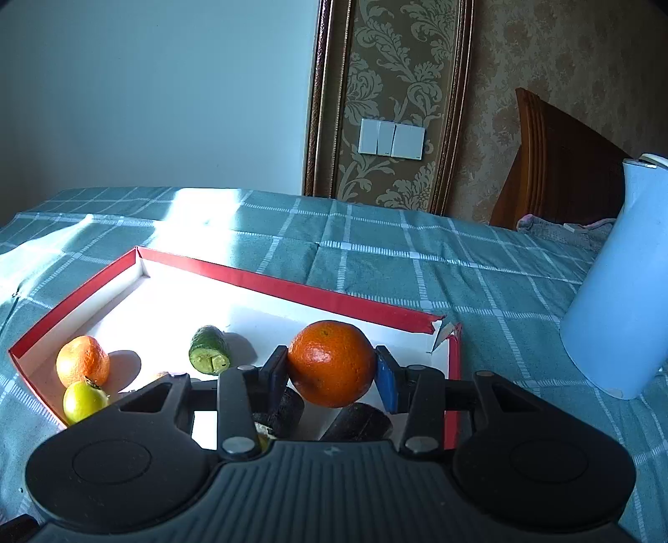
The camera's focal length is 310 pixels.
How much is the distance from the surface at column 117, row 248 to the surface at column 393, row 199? 67.0 centimeters
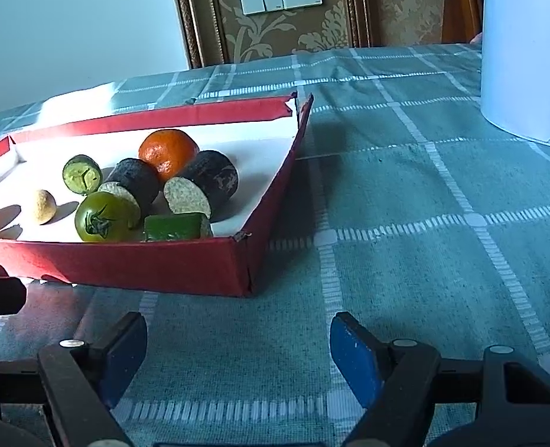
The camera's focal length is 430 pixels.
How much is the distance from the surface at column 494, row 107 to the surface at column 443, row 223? 17.4 centimeters
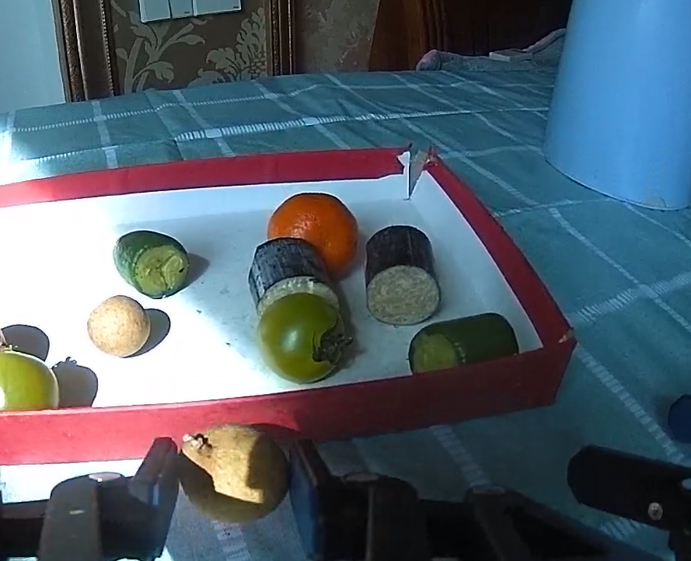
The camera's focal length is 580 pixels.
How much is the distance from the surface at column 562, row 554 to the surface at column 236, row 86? 60.7 centimeters
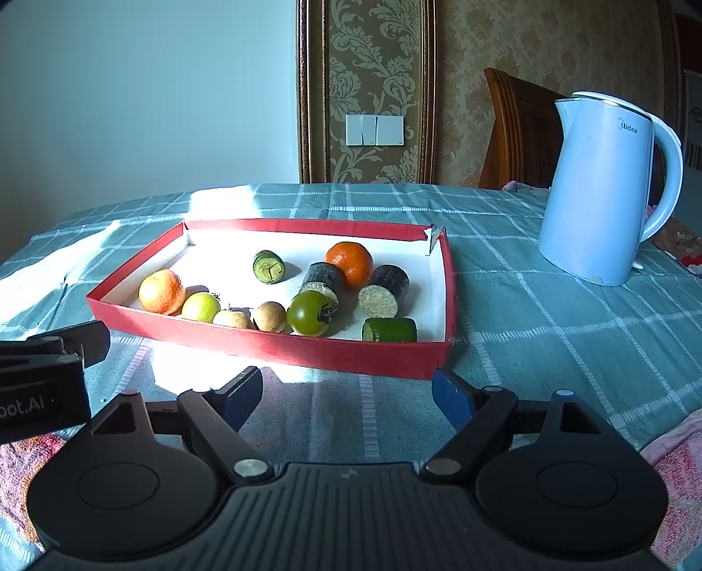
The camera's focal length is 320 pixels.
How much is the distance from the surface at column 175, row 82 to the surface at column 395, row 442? 94.7 centimeters
